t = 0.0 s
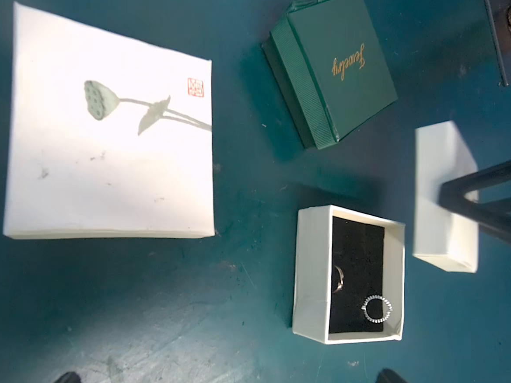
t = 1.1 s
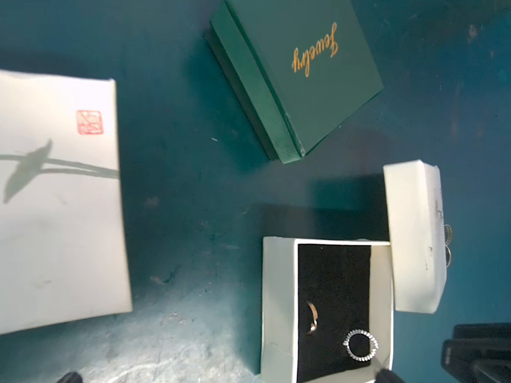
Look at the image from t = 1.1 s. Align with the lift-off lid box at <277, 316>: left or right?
right
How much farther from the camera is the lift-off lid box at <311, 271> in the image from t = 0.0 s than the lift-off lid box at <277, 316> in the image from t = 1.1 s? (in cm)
3.4
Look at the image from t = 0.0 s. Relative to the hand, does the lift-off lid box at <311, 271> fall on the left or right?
right
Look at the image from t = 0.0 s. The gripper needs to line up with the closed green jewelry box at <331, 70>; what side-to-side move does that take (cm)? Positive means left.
-7.0
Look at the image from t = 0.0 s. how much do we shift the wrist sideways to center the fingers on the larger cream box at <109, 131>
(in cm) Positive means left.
5.2
